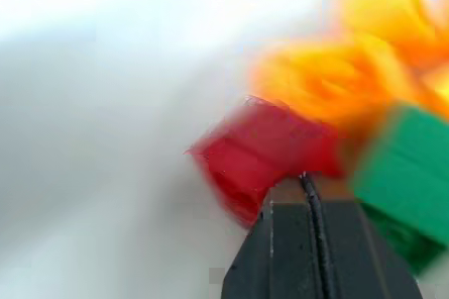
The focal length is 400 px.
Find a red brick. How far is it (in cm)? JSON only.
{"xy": [259, 155], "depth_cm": 10.1}
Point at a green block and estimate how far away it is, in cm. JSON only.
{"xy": [421, 180], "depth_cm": 10.3}
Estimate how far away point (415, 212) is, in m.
0.097
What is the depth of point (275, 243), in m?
0.064
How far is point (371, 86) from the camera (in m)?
0.129
